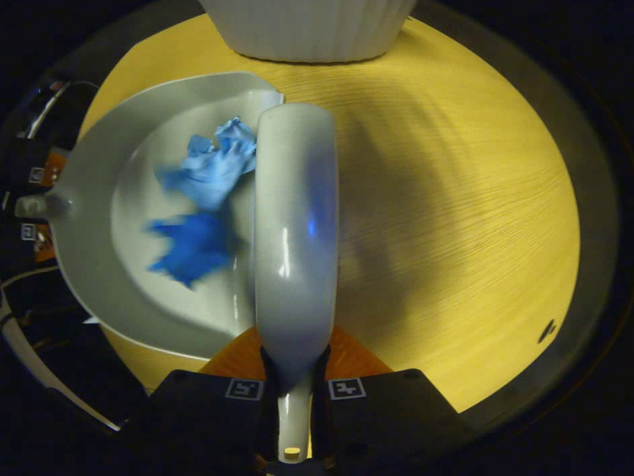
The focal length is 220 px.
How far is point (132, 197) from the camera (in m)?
0.145
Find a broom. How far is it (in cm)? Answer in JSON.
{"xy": [294, 233], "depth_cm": 8.3}
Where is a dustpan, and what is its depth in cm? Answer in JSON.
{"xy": [129, 193], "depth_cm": 14.5}
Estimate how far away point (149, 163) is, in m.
0.142
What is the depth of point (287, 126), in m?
0.083
